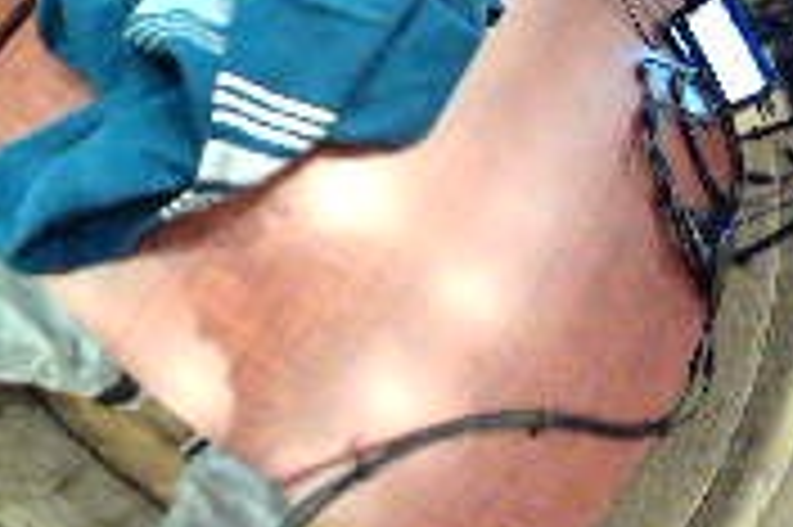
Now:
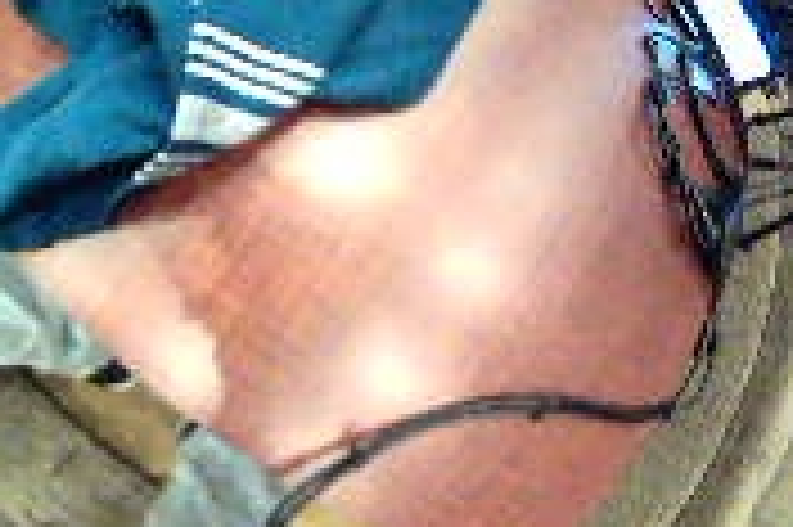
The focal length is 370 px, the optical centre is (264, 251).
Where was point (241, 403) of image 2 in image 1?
[250, 421]
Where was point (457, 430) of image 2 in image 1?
[457, 446]
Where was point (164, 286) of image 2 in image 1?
[181, 312]
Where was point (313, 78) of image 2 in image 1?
[323, 123]
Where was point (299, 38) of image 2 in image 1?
[312, 85]
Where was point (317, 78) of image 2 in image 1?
[328, 123]
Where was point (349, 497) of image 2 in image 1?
[352, 514]
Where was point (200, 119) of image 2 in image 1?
[223, 162]
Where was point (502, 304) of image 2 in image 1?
[501, 327]
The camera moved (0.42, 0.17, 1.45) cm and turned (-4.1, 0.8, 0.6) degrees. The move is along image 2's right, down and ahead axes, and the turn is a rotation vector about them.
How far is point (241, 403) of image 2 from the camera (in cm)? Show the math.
Same point in image 1: (250, 421)
Lens distortion: too large to triangulate
Depth ≈ 17.7 cm
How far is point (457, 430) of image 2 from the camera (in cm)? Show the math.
Same point in image 1: (457, 446)
Lens distortion: too large to triangulate
Depth ≈ 16.3 cm
